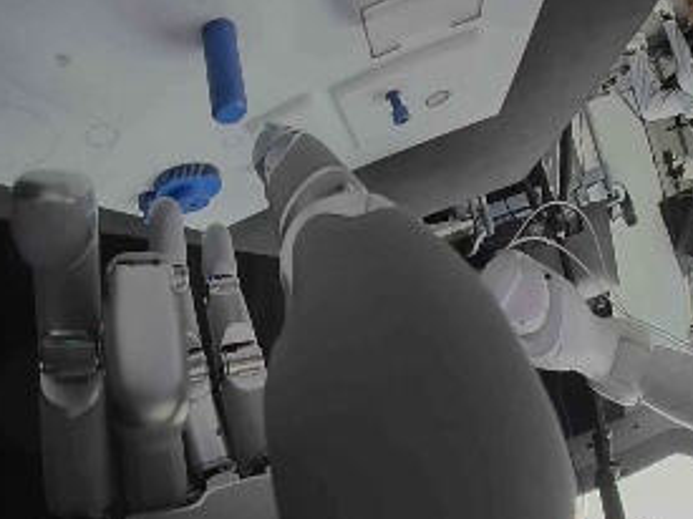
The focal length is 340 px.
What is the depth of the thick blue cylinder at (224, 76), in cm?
13.8
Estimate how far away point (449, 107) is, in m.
0.283
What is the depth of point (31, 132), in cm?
15.9
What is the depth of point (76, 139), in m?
0.185
